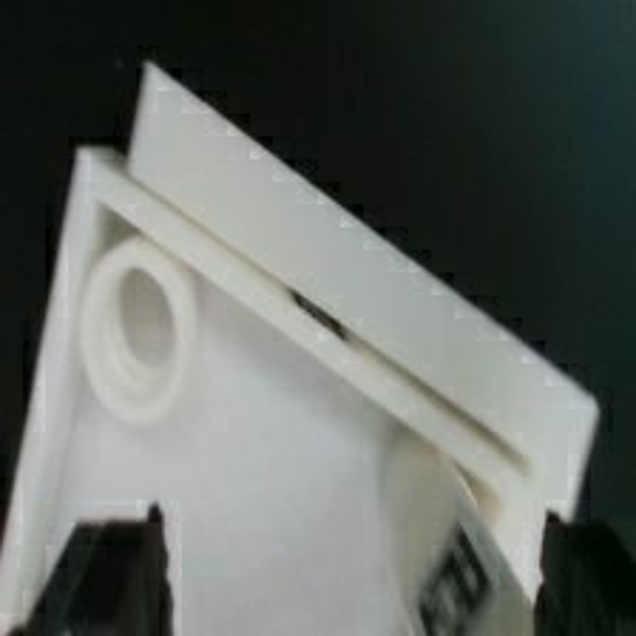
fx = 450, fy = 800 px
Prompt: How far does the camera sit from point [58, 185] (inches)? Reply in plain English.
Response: In camera coordinates, point [58, 185] has a depth of 6.4 in.

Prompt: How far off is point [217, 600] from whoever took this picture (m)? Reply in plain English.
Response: Looking through the camera, point [217, 600] is about 0.186 m away.

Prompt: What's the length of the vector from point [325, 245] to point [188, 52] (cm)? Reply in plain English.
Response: Taking depth into account, point [325, 245] and point [188, 52] are 6.6 cm apart.

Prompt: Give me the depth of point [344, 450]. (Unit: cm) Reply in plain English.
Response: Looking through the camera, point [344, 450] is about 18.7 cm away.

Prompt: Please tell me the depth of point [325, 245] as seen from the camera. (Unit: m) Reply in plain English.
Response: The camera is separated from point [325, 245] by 0.152 m.

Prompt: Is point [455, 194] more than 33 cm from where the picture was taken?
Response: nope

